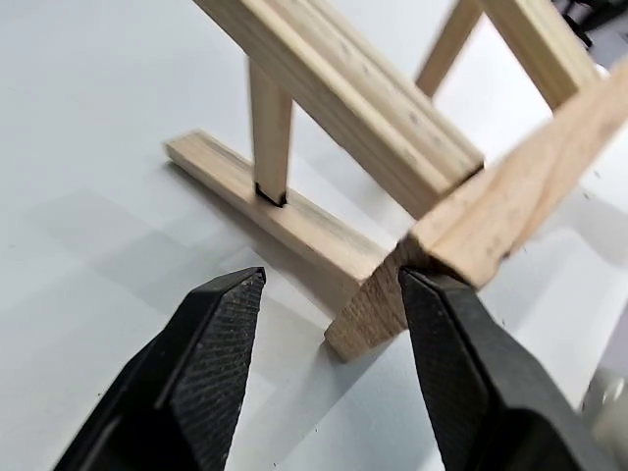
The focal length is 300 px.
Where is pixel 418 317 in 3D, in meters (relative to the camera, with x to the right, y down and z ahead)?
(0.025, 0.016, 0.078)

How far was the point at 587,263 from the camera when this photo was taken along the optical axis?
266 millimetres

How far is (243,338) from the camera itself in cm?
8.4

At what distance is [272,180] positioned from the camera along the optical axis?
0.191m

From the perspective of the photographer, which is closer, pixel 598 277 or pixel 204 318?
pixel 204 318

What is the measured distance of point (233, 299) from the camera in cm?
7.5

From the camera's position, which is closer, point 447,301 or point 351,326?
point 447,301

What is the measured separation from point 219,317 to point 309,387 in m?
0.128

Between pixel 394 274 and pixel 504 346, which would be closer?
pixel 504 346

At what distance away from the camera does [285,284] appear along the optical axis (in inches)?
8.06

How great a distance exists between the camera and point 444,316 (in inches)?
2.55

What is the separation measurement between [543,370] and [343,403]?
141mm

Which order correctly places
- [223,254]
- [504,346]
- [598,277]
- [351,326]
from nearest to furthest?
[504,346], [351,326], [223,254], [598,277]

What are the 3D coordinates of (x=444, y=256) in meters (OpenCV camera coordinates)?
(0.033, 0.000, 0.081)

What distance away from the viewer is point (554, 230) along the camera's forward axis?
280 mm

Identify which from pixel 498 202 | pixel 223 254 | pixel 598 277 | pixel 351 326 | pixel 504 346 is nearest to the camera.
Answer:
pixel 504 346

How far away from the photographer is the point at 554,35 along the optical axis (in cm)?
16.7

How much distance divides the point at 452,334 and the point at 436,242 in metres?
0.028

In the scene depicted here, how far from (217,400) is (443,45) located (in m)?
0.264

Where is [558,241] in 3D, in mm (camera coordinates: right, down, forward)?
(214, -13, 273)

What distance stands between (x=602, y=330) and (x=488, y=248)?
23.3cm

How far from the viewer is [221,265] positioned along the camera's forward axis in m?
0.205

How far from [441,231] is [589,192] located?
1.136ft
